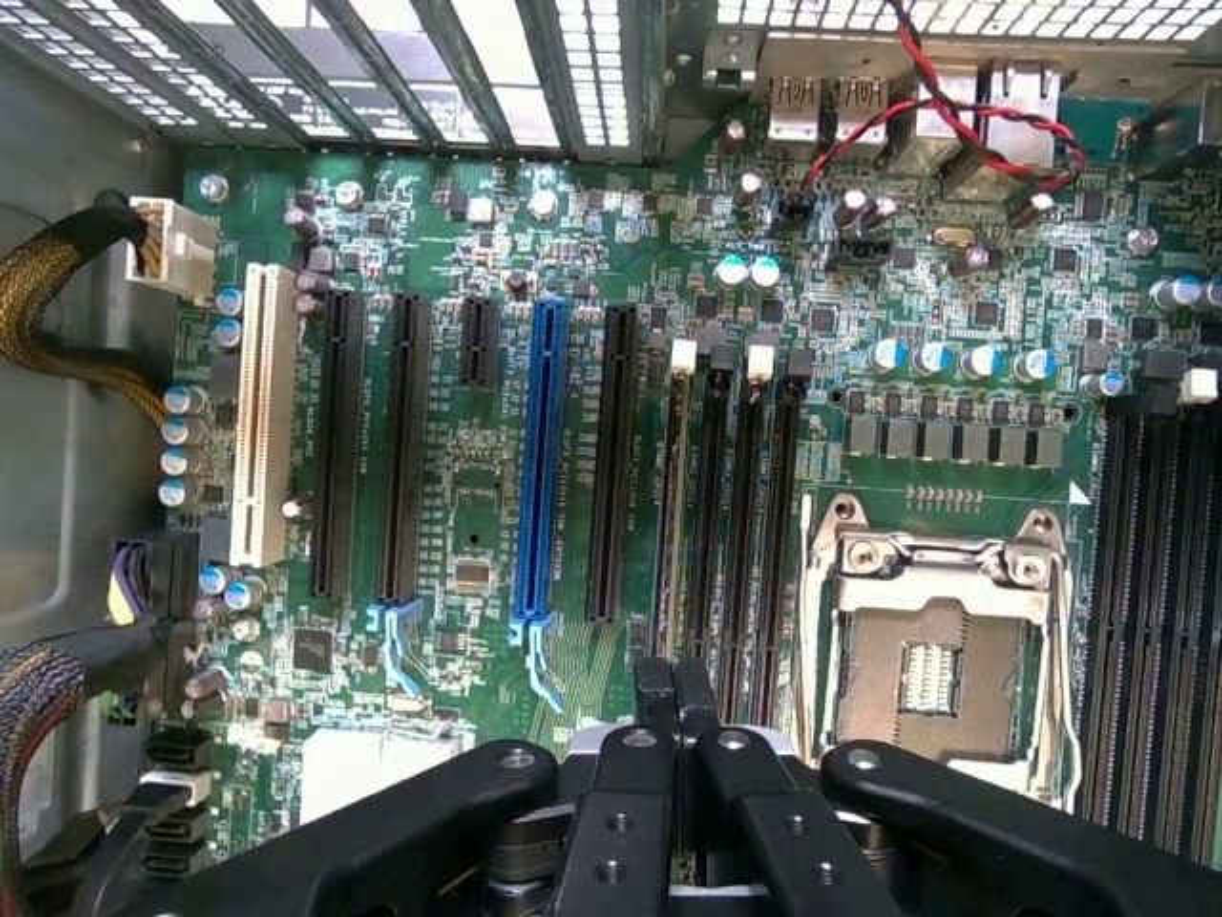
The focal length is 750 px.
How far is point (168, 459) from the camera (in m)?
0.217
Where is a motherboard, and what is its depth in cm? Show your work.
Pixel: (527, 428)
Endpoints: (164, 501), (1104, 448)
Apparent span = √((1104 − 164)² + (501 − 448)²) = 941 px
Real span ≈ 27.0 cm
Distance = focal length × real span ÷ apparent span = 750 × 27.0 ÷ 941 = 21.5 cm
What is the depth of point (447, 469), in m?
0.222
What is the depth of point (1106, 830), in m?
0.084
